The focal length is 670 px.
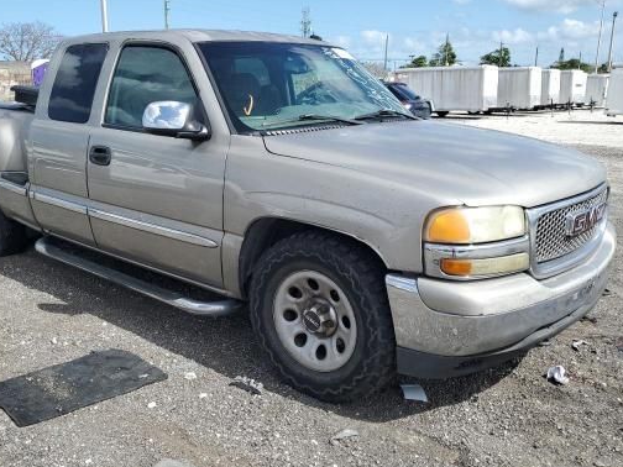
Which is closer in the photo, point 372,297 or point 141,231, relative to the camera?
point 372,297

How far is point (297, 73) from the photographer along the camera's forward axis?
4.31m

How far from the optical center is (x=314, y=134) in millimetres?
3751

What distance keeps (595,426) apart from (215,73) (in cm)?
279

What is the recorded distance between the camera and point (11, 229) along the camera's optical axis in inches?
232

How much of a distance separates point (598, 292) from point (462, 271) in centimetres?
114

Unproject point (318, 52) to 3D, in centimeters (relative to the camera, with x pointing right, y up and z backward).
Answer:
(5, 127, -468)

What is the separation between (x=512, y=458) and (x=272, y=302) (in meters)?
1.39

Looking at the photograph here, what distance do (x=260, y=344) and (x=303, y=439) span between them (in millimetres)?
696

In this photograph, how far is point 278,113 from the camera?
13.0 ft

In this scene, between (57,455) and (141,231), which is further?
(141,231)

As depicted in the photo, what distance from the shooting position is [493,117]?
37714mm

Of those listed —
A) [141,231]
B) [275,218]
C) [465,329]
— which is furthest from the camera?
[141,231]

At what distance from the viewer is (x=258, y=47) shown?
14.2 feet

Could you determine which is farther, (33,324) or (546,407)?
(33,324)

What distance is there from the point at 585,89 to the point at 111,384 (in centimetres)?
5395

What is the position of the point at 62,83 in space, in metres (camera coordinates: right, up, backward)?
(-1.87, 1.13, -4.94)

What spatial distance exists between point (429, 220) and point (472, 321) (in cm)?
48

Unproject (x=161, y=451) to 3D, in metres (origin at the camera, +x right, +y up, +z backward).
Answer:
(-0.69, -1.00, -3.04)

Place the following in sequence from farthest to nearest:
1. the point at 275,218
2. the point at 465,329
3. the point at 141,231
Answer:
the point at 141,231
the point at 275,218
the point at 465,329

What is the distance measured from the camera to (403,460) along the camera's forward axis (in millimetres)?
3038

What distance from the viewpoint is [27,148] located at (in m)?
5.11

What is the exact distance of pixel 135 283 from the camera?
14.4ft
